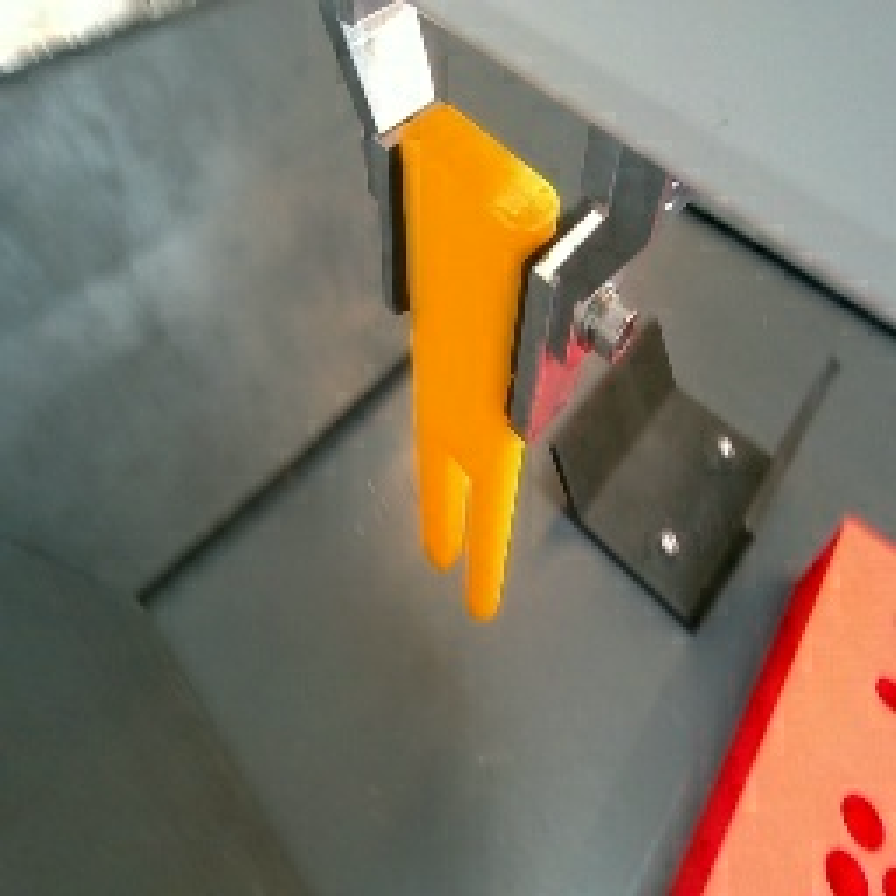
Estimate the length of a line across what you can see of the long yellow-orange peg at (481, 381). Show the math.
Physical span ≈ 14.5 cm
Endpoints: (481, 131), (481, 617)
Span in pixels = 617 - 131 = 486 px
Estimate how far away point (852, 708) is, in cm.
23.1
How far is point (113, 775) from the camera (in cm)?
21.3
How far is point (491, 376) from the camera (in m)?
0.138
